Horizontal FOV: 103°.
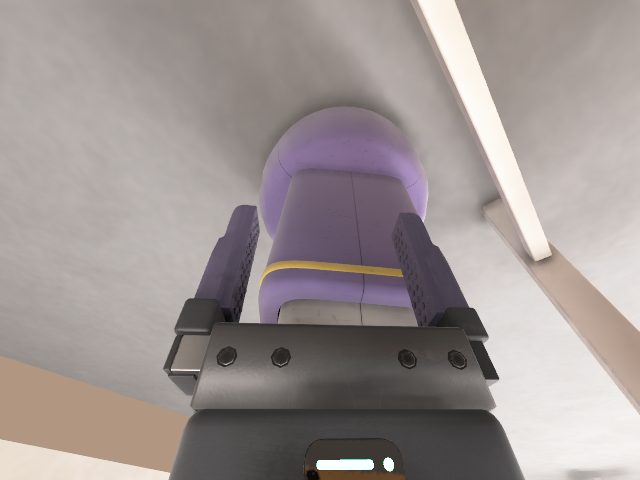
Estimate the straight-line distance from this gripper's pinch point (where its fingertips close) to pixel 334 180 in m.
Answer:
0.387

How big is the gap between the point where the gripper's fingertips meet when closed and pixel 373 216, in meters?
0.297

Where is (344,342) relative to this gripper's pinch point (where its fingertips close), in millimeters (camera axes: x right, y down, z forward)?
(2, 36, -64)

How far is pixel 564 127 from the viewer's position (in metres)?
0.649

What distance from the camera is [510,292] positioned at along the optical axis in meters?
1.057

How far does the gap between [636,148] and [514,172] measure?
1.771ft

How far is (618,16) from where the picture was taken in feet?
1.688

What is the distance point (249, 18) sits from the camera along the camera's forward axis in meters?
0.541

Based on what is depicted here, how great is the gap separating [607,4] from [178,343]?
2.926 ft

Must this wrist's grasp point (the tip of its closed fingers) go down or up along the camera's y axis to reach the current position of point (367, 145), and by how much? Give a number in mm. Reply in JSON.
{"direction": "up", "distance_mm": 178}

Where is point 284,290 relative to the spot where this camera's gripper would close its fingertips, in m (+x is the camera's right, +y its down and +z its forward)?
(-0.046, 0.069, 0.175)

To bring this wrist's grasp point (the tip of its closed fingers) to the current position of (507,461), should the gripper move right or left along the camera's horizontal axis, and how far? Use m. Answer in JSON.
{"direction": "right", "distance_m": 0.033}

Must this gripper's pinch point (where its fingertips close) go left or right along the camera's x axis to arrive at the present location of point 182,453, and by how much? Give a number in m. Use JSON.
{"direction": "left", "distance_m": 0.030}

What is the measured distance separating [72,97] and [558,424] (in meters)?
3.395

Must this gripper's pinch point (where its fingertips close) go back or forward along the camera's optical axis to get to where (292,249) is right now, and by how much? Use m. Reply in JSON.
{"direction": "forward", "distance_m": 0.211}

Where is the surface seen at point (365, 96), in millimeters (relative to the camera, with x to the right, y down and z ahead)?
(111, -349, 624)

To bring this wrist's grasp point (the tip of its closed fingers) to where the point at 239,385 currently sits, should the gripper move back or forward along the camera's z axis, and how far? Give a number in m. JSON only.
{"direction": "back", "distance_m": 0.072}

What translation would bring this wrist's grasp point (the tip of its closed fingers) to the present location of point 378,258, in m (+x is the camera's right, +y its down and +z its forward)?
(0.073, 0.034, 0.207)

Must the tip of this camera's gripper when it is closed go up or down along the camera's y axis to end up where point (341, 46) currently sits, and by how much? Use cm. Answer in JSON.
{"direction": "up", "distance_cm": 41.7}

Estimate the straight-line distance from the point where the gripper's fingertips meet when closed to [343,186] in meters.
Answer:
0.368
